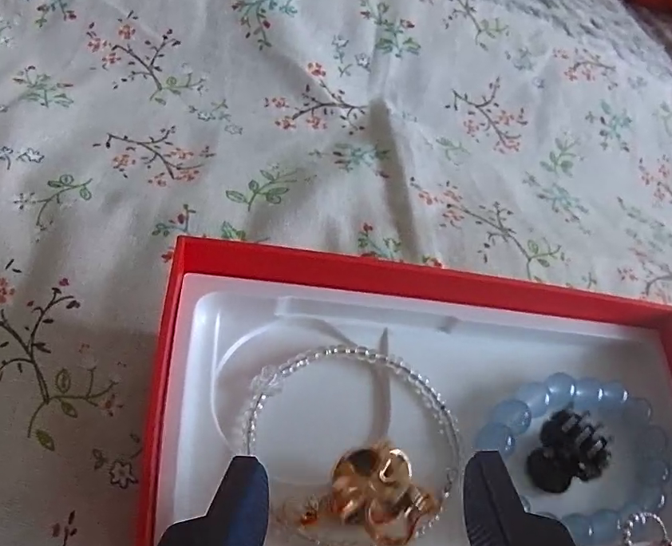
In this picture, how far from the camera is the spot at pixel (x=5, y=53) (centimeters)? 29.9 cm.
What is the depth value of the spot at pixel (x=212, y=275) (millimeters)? I'd say 177 mm.
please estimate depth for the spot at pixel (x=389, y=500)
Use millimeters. The depth is 143 mm.
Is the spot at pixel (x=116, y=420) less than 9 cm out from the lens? no
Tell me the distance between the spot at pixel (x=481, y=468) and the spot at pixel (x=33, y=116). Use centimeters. It's about 27.0 cm.
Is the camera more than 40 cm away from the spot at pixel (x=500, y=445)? no
